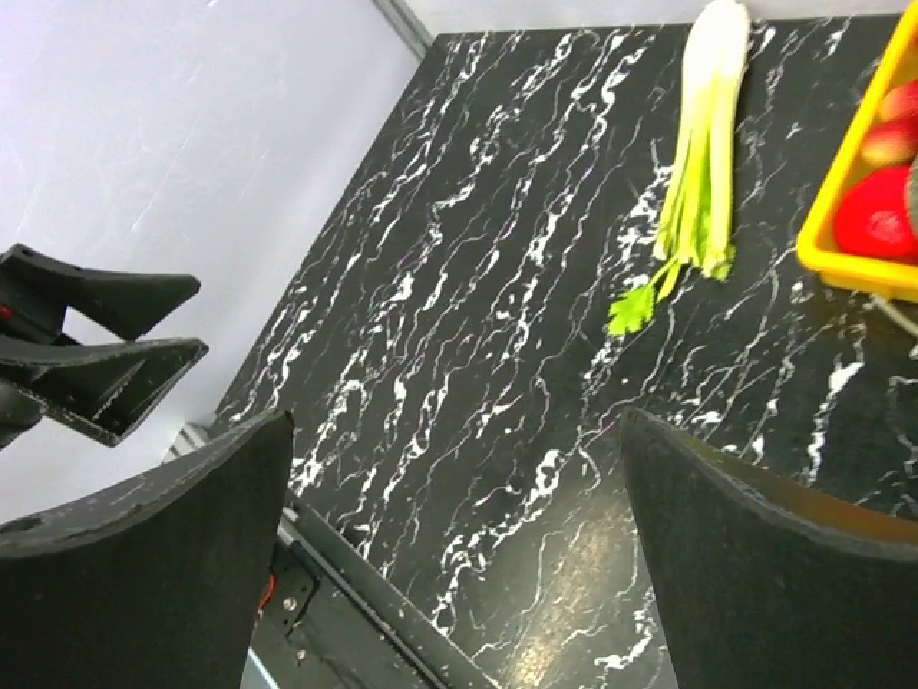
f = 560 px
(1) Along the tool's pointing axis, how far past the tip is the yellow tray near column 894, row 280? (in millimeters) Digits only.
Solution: 197
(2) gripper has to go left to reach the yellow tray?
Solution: No
